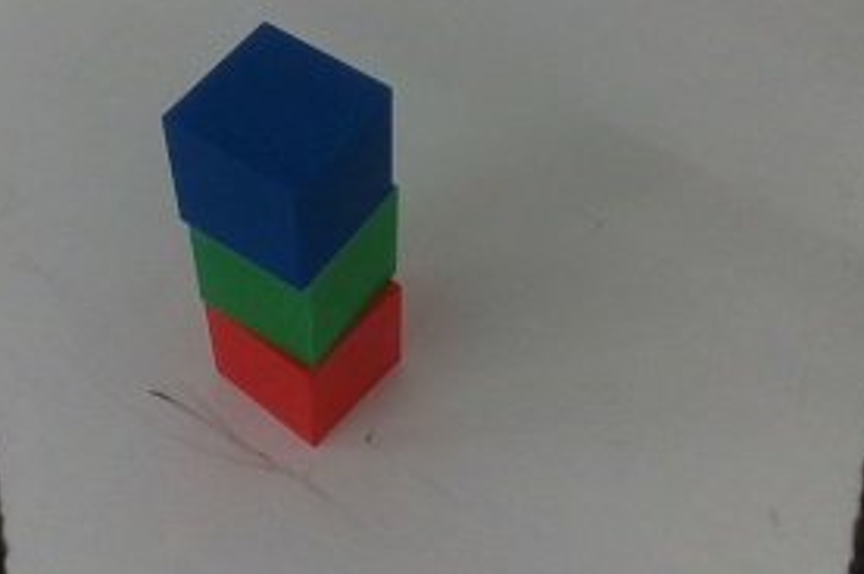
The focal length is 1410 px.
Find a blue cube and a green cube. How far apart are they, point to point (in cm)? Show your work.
Blue cube: pixel (279, 129), depth ≈ 41.7 cm
Green cube: pixel (300, 316), depth ≈ 45.4 cm
Offset across the image ≈ 6.0 cm
Depth offset = 45.4 - 41.7 = 3.7 cm
Straight-line distance = sqrt(offset across the image^2 + depth offset^2) = sqrt(6.0^2 + 3.7^2) = 7.0 cm
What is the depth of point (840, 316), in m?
0.546
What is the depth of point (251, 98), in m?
0.426
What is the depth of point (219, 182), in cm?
42.8
